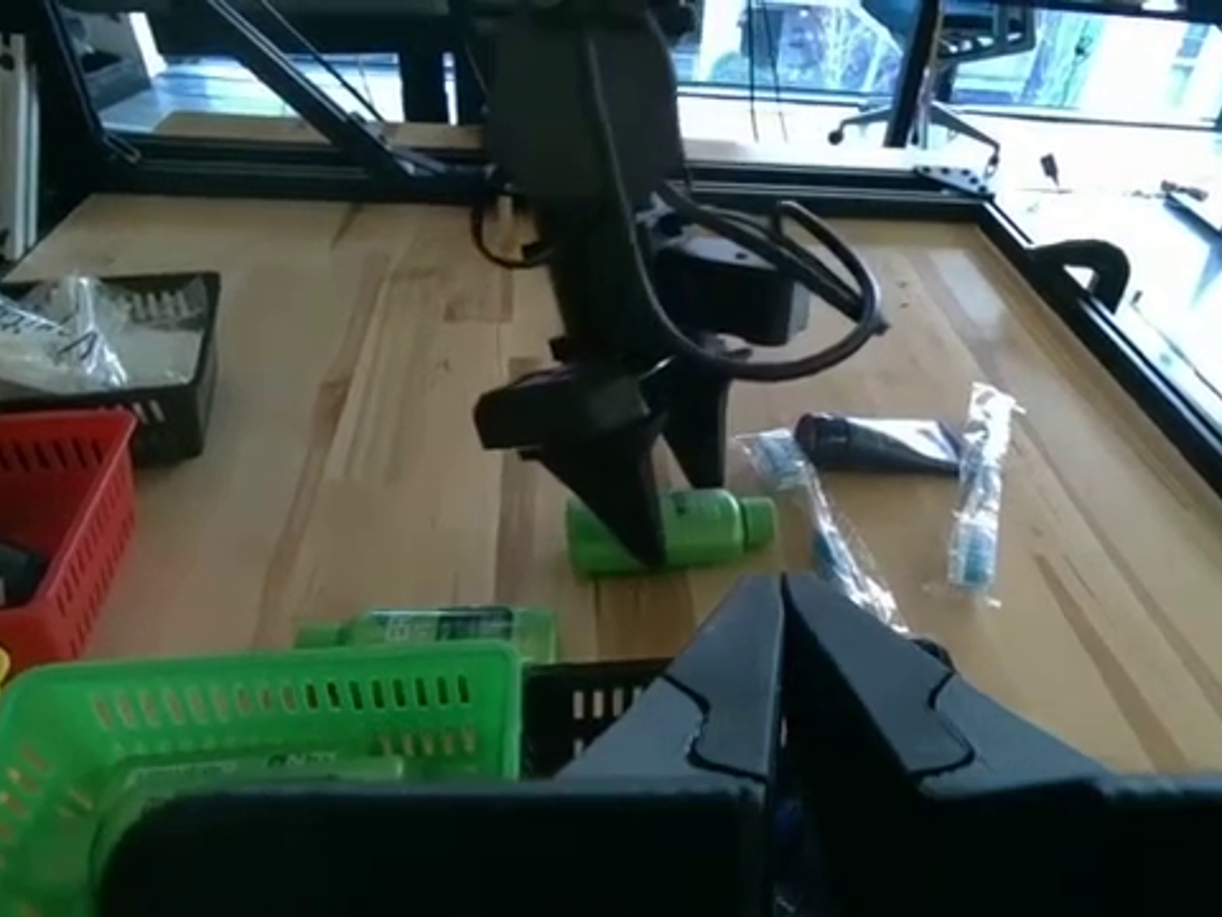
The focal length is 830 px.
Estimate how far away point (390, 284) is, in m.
0.554
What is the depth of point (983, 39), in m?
2.911
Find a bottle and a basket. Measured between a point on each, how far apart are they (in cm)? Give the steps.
Bottle: pixel (459, 622), depth ≈ 31.6 cm
Basket: pixel (19, 472), depth ≈ 34.2 cm
Offset across the image ≈ 20.3 cm
Depth offset = 34.2 - 31.6 = 2.6 cm
Straight-line distance = √(offset across the image² + depth offset²) = √(20.3² + 2.6²) = 20.5 cm
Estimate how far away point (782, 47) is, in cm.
326.8
